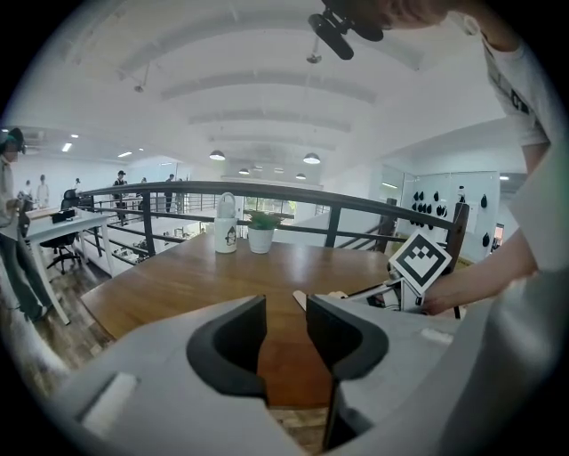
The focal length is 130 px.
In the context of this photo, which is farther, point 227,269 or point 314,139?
point 314,139

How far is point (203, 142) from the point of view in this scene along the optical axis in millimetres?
3957

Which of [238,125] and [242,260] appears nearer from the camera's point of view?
[242,260]

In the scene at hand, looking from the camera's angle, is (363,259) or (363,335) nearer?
(363,335)

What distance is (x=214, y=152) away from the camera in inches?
137.20

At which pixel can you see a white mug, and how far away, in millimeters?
(225, 235), 443 millimeters

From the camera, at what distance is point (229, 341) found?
6.1 cm

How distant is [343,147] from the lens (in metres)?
3.827

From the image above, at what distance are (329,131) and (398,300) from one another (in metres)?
4.688

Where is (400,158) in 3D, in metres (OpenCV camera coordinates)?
(2.548, -1.546, 2.234)

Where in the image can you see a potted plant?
[260,232]

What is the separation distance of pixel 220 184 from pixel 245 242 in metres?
0.398

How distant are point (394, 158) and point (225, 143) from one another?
17.734ft

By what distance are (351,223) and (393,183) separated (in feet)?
7.728

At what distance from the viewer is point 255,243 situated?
485 millimetres

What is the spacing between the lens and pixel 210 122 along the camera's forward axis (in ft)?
11.011

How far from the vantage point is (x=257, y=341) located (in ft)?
0.290

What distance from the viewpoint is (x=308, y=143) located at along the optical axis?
4.080 meters

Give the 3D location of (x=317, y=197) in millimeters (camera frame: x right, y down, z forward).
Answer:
(182, -177, 735)
